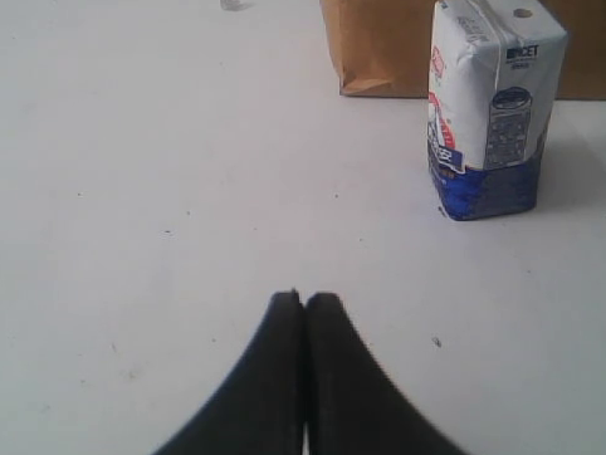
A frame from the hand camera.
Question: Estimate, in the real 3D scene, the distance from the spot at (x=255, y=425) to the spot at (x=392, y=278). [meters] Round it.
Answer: 0.19 m

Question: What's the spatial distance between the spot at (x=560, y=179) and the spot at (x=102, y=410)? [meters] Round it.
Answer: 0.22 m

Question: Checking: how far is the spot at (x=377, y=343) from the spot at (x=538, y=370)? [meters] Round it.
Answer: 0.06 m

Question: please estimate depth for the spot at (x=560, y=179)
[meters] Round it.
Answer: 0.29 m

